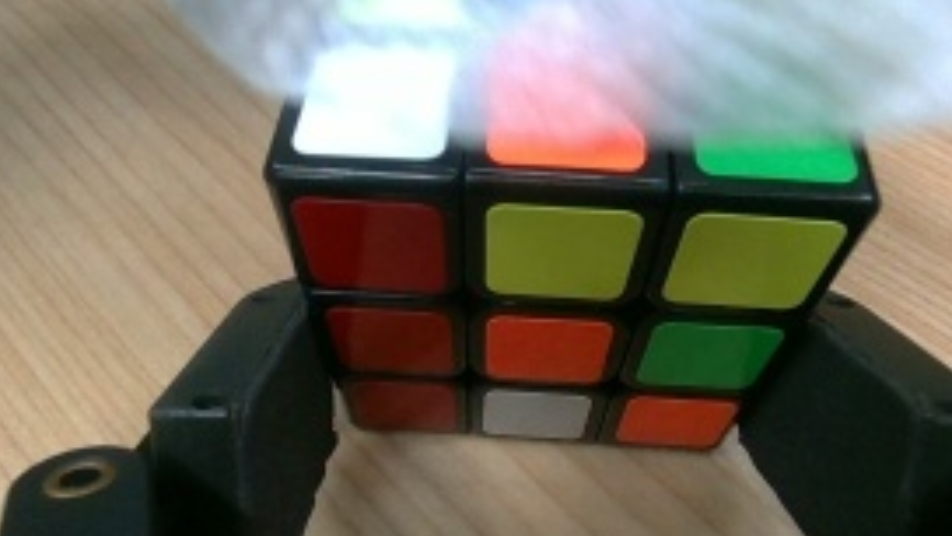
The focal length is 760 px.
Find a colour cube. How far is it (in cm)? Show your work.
Pixel: (565, 289)
Edge pixels: (297, 258), (824, 290)
Apparent span = √((824 − 297)² + (290 − 258)²) = 528 px
Physical span ≈ 4.9 cm
Distance = focal length × physical span / apparent span = 760 × 4.9 / 528 = 7.1 cm
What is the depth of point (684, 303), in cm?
7.3
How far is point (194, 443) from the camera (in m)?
0.063
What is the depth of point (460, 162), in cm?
6.2
